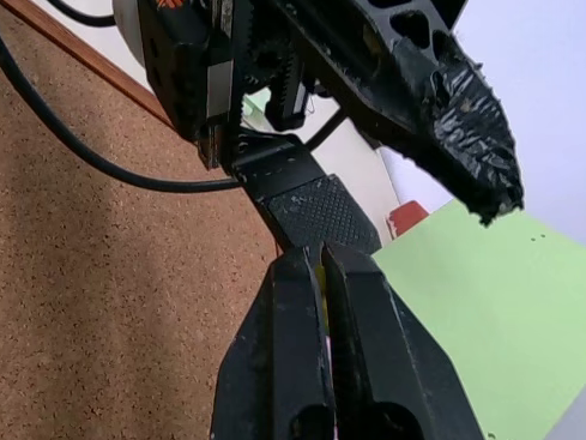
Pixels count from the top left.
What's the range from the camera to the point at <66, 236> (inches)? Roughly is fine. Approx. 8 in
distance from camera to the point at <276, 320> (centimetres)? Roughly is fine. Approx. 7 cm
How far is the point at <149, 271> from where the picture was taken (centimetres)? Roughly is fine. Approx. 24 cm
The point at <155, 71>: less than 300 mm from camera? Yes
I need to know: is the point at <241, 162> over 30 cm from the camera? No
